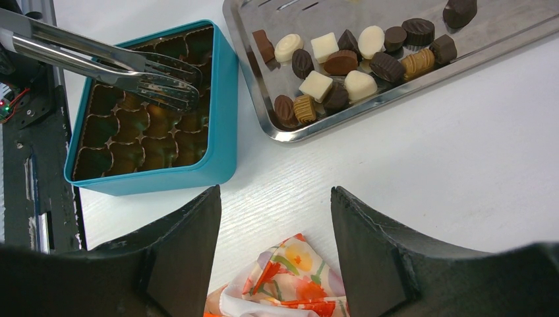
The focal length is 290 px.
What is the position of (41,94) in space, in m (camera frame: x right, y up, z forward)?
(-0.380, 0.105, 0.455)

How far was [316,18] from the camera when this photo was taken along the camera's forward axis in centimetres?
35.5

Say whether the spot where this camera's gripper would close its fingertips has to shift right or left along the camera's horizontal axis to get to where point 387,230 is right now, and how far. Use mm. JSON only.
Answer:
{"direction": "right", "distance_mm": 35}

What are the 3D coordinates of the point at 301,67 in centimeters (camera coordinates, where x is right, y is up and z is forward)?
(2.7, 10.4, 32.1)

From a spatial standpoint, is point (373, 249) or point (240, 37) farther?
point (240, 37)

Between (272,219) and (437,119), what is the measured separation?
19.0 centimetres

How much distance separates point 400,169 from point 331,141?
0.072m

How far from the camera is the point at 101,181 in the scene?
11.69 inches

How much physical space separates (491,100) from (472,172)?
76 millimetres

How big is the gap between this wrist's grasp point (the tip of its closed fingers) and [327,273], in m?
0.133

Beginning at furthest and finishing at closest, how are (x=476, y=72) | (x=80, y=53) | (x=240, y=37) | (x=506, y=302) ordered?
1. (x=240, y=37)
2. (x=476, y=72)
3. (x=80, y=53)
4. (x=506, y=302)

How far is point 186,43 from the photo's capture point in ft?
1.124

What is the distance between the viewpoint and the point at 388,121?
0.290m

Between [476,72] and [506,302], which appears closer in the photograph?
[506,302]

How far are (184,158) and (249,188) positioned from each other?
77 mm

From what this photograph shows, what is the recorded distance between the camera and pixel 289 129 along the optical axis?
1.021 ft

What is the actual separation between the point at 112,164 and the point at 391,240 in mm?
329

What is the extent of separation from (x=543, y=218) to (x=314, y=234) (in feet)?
0.611

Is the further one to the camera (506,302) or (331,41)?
(331,41)

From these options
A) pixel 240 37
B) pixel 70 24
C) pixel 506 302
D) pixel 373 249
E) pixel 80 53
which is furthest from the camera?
pixel 70 24

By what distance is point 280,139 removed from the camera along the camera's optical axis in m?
0.304

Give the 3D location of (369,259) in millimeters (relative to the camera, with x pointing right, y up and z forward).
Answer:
(28, -31, 87)

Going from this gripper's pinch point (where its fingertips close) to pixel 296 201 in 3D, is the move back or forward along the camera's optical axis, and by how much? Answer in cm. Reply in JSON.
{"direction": "forward", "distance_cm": 14.0}

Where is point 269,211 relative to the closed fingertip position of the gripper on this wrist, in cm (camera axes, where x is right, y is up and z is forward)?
(-0.7, -3.6, 14.5)

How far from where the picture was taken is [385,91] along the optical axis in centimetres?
29.6

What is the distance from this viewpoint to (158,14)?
44.9 centimetres

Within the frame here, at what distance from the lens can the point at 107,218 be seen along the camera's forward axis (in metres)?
0.350
